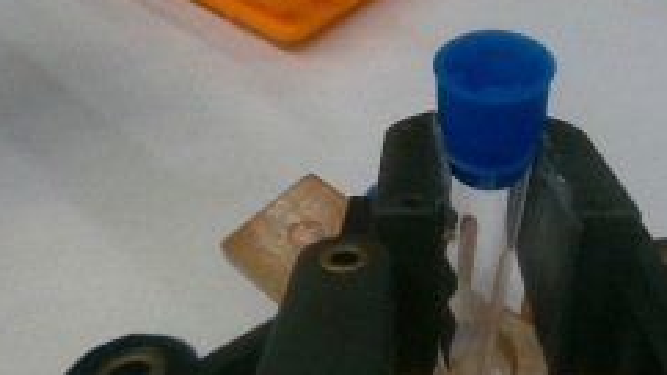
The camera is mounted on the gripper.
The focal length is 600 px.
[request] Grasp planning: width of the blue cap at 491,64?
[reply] approx. 0.5 inches
